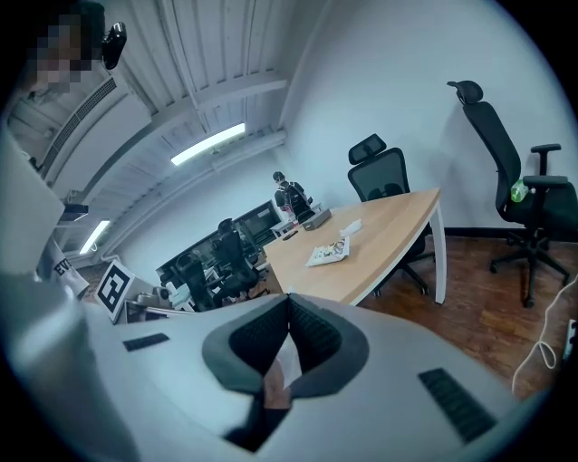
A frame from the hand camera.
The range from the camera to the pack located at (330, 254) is 43.9 centimeters.
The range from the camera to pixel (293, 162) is 309.4 centimeters.
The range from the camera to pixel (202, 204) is 289.9 centimeters.
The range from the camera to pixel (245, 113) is 208.0 centimeters.
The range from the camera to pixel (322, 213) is 104.7 centimeters.
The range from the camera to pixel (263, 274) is 278.7 centimeters.
